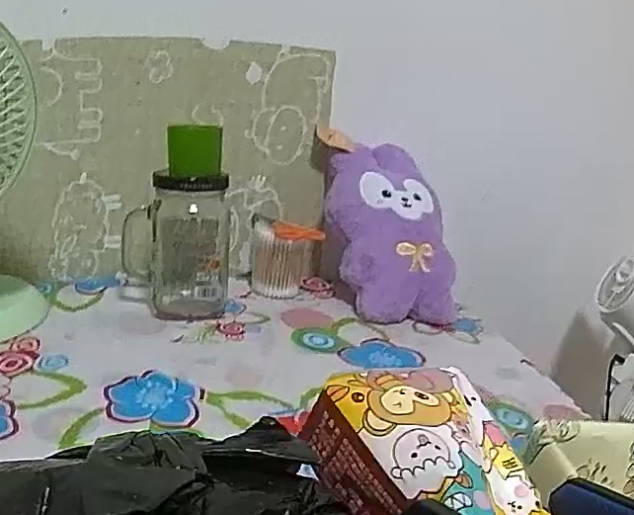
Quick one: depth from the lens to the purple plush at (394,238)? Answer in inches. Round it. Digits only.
26
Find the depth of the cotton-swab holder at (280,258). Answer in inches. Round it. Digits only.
26
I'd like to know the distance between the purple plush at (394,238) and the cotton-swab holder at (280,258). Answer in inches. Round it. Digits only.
5
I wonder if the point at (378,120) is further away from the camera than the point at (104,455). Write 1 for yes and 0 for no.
1
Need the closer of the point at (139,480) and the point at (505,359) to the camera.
point at (139,480)
